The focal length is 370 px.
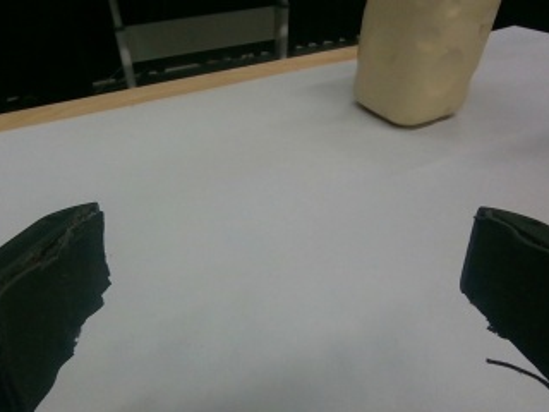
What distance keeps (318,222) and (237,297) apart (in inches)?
3.03

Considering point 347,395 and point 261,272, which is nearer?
point 347,395

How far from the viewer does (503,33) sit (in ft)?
1.896

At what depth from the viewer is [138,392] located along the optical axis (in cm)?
15.5

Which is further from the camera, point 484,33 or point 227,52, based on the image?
point 227,52

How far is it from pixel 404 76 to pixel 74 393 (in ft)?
1.019

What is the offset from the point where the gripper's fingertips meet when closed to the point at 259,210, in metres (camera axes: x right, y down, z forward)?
(-0.012, -0.004, 0.137)

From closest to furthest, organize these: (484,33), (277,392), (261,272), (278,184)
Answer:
(277,392) < (261,272) < (278,184) < (484,33)

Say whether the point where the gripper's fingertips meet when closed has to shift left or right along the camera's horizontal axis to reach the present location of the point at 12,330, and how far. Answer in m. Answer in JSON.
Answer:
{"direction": "left", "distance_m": 0.046}

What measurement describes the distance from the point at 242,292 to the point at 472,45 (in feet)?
0.888

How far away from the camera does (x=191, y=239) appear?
226mm

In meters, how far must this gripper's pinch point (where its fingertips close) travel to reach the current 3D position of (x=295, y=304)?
0.092

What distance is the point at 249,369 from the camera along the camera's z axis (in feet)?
0.541

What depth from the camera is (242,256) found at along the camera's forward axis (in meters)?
0.217

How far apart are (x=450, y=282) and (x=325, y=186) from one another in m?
0.103

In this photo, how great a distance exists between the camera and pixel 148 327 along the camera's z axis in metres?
0.179

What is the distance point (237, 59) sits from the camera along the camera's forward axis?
5.853 feet

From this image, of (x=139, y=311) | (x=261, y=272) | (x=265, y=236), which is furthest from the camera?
(x=265, y=236)

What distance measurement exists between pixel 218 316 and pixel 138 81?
5.480 ft

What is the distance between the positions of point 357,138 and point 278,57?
5.417ft

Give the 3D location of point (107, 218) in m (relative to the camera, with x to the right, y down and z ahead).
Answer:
(-0.111, 0.009, 0.239)

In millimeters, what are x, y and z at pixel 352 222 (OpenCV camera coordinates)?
(49, 10, 243)

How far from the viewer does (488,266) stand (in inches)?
3.32

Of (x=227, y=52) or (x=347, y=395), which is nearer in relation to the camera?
(x=347, y=395)

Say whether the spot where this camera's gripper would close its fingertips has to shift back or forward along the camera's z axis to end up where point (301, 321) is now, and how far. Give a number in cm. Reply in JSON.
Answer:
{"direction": "forward", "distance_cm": 7.2}

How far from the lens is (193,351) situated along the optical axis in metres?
0.171

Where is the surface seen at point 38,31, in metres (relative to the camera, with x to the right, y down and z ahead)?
(-0.908, -0.671, 1.354)
